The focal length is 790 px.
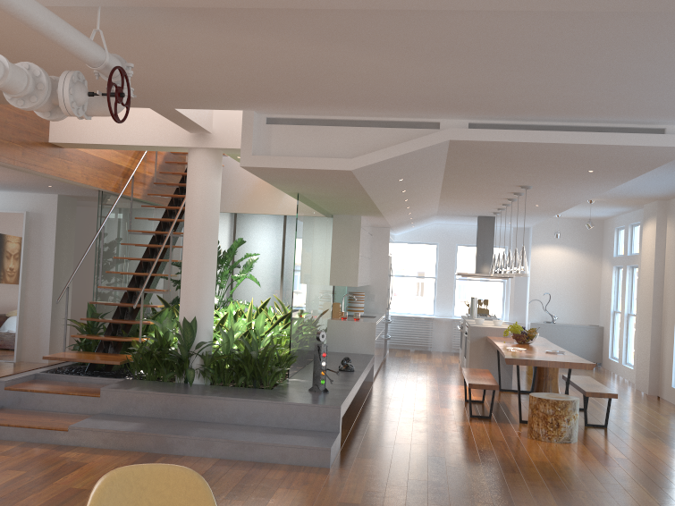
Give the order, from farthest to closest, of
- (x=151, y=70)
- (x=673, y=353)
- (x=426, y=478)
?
(x=673, y=353), (x=426, y=478), (x=151, y=70)

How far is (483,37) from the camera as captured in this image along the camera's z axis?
4042 millimetres

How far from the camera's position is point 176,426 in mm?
6415

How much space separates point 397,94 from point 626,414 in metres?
5.72

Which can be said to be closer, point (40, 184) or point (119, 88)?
point (119, 88)

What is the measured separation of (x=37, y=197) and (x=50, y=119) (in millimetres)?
7668

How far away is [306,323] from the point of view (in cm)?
904

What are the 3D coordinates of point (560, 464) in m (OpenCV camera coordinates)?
(1.83, 1.74, 6.53)

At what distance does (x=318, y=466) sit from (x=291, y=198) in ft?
20.3

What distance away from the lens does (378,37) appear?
4.12 m

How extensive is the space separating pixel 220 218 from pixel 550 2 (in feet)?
29.5

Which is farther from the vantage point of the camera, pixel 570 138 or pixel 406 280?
pixel 406 280

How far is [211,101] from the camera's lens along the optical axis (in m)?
5.93

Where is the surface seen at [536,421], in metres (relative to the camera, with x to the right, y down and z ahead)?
(1.87, 1.59, 7.49)

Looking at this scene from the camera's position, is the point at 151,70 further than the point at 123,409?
No

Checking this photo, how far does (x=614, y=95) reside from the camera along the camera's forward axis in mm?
5121

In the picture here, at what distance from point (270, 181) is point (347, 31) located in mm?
3269

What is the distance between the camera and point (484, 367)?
10.9m

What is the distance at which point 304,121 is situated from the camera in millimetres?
6330

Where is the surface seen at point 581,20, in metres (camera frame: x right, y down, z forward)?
(1.13, -1.08, 3.70)

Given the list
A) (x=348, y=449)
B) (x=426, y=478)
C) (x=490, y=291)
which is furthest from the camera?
(x=490, y=291)

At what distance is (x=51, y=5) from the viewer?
359 cm

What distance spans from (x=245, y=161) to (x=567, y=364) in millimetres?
3938
